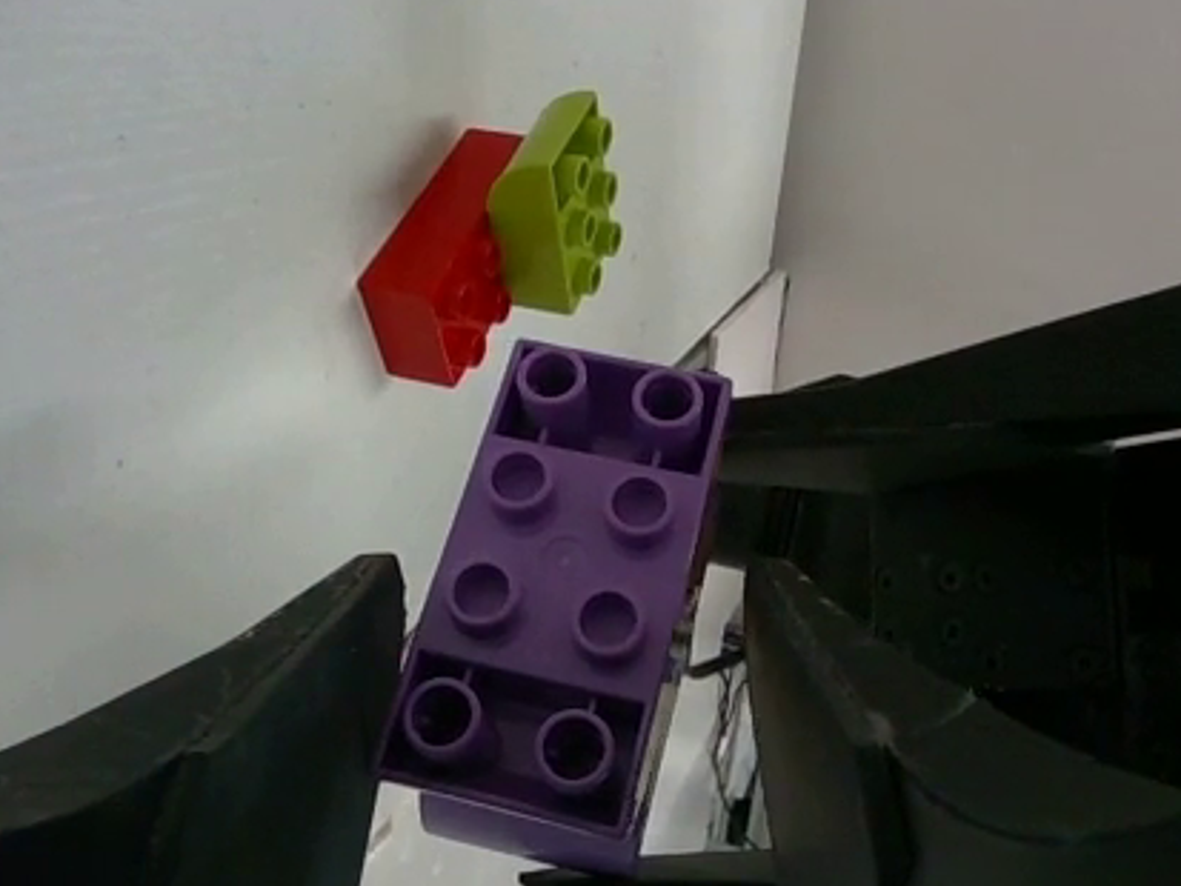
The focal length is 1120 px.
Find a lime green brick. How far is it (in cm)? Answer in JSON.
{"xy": [553, 195], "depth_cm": 26.3}
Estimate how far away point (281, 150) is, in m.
0.22
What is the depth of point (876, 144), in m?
0.75
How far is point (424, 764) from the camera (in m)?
0.13
